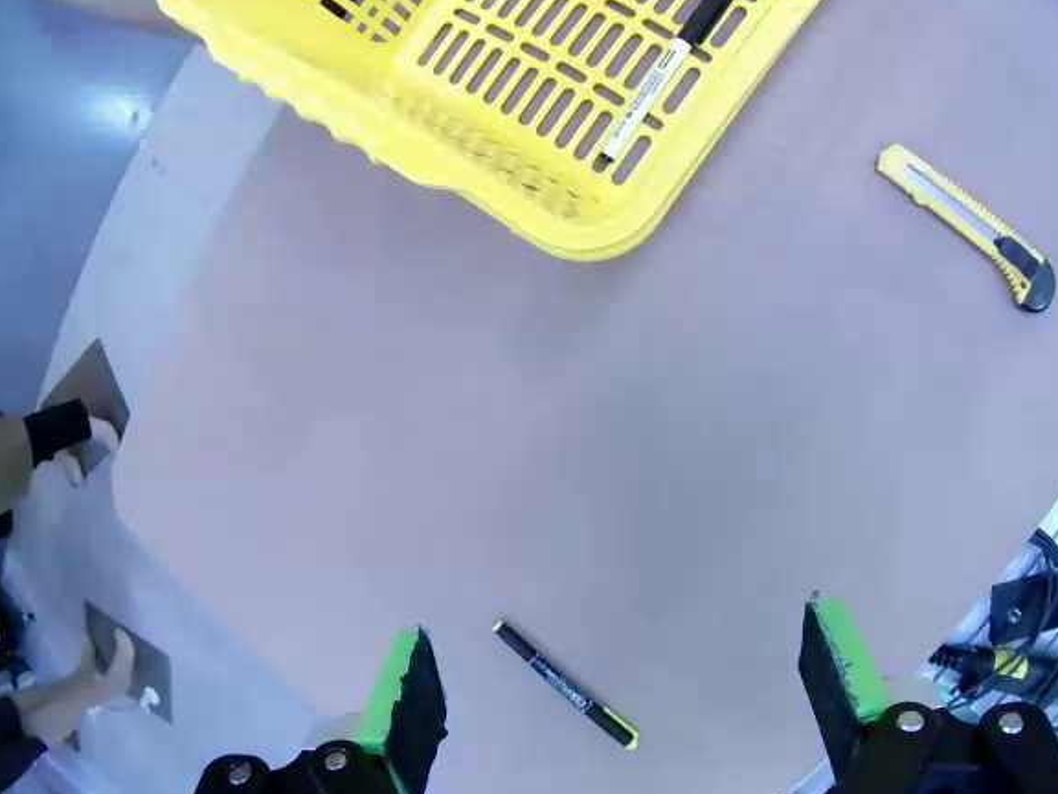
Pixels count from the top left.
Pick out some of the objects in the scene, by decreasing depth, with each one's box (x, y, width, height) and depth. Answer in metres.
1. black marker pen: [492, 619, 147, 131], 0.432 m
2. yellow utility knife: [878, 145, 178, 167], 0.338 m

